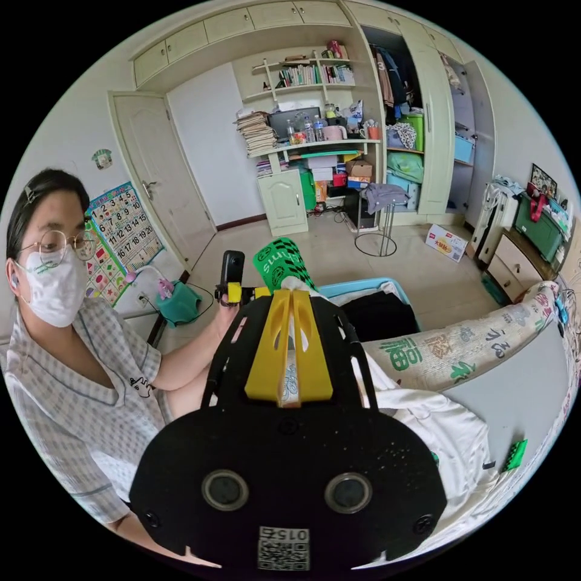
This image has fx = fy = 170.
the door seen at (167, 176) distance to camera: 156 cm
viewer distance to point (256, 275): 172 cm
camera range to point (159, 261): 158 cm
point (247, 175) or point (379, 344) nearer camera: Point (379, 344)
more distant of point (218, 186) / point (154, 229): Point (218, 186)
